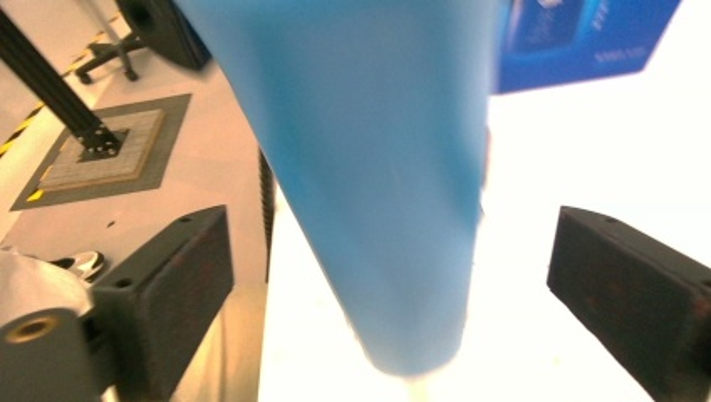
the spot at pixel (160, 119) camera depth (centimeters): 201.0
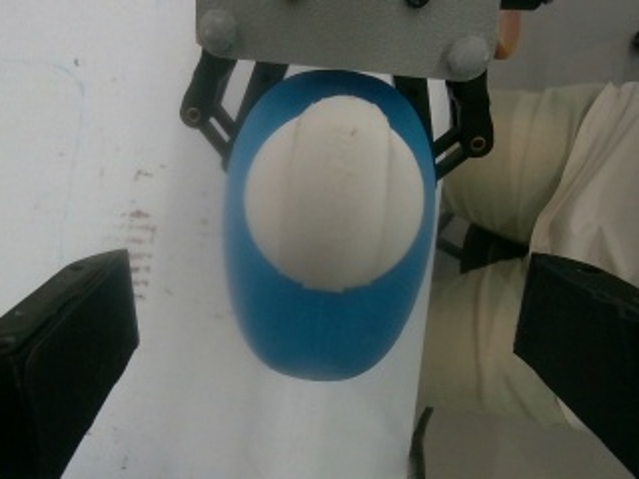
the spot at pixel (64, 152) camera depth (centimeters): 34.5
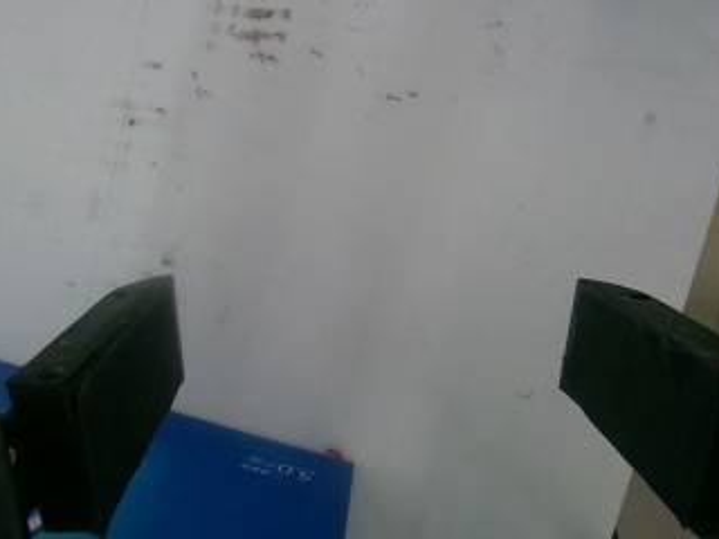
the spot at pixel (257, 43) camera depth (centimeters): 24.6
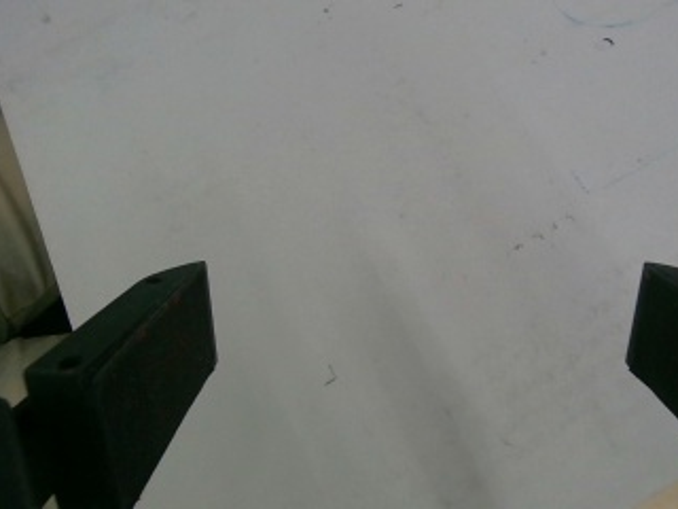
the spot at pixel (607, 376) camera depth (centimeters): 19.2
